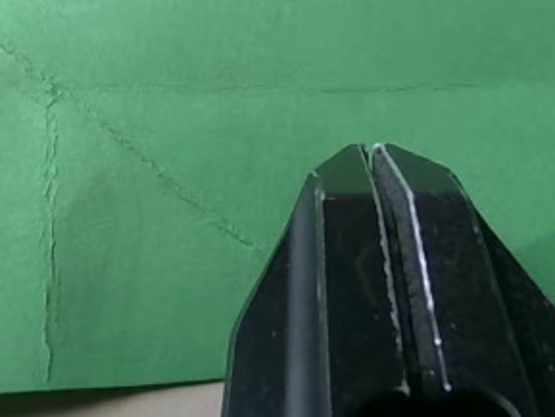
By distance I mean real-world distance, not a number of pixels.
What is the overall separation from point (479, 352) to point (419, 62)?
2.57 inches

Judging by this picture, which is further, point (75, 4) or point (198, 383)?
point (75, 4)

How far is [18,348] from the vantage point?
96 millimetres

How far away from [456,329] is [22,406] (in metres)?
0.057

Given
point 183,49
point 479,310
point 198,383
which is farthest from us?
point 183,49

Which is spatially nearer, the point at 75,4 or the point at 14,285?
the point at 14,285

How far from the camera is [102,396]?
3.71 inches

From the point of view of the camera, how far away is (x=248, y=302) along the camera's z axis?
0.236 ft

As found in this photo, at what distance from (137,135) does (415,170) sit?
1.82 inches

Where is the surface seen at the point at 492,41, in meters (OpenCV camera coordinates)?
(0.035, -0.027, 0.118)

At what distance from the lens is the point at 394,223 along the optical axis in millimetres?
74

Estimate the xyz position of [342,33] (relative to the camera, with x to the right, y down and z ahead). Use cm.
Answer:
(1.1, -2.8, 12.0)

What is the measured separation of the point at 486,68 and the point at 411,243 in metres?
0.056

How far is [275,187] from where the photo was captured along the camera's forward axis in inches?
4.16

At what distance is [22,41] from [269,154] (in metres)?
0.046

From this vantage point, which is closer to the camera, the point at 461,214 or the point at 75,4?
the point at 461,214

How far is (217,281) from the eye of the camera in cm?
9.9

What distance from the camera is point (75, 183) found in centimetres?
10.6

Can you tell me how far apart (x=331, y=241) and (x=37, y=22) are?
7.6cm

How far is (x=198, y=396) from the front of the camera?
93 millimetres

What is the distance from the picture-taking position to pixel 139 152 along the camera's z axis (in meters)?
0.108

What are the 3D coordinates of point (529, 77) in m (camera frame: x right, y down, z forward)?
(0.039, -0.020, 0.115)

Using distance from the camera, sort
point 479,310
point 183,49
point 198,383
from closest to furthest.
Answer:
1. point 479,310
2. point 198,383
3. point 183,49
